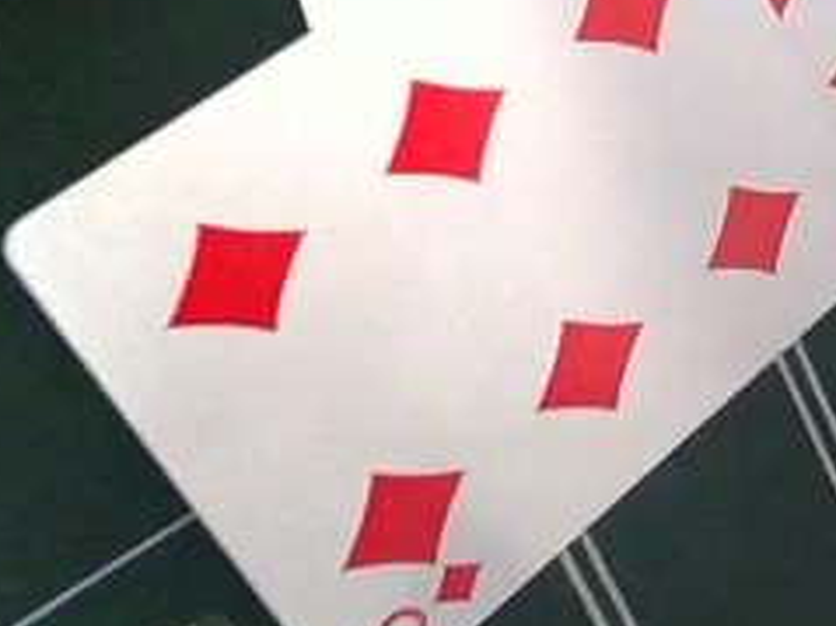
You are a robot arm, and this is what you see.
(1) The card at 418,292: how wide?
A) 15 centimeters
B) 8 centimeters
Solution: B
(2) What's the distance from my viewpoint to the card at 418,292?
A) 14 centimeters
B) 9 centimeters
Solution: A
